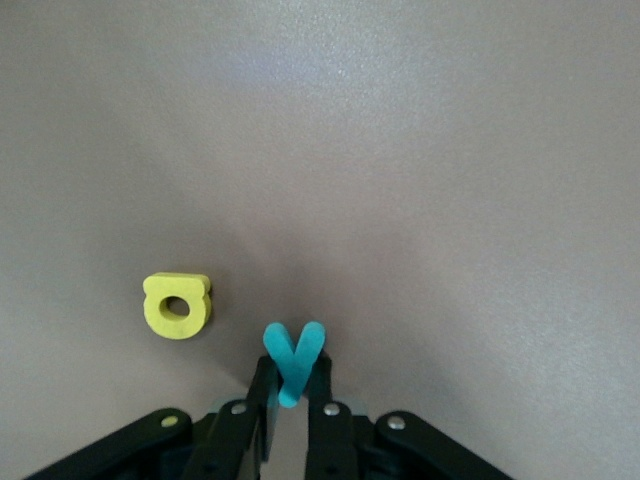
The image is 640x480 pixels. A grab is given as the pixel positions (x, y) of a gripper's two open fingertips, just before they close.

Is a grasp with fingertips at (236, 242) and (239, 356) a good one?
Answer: No

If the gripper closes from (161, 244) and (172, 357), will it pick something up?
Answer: Yes

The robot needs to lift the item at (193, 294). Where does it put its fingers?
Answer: [[123, 299], [238, 304]]

